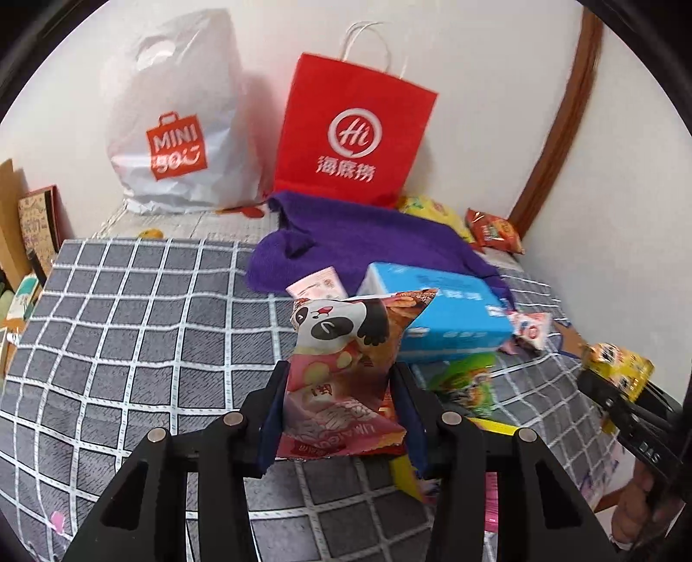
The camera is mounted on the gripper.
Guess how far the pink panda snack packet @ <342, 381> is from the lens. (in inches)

3.8 inches

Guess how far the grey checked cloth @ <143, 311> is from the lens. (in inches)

7.9 inches

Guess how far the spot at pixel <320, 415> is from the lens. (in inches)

3.5 inches

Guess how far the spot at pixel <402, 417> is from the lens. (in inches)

3.6 inches

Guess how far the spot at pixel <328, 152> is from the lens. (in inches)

15.0 inches

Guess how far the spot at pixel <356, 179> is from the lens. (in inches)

16.5 inches

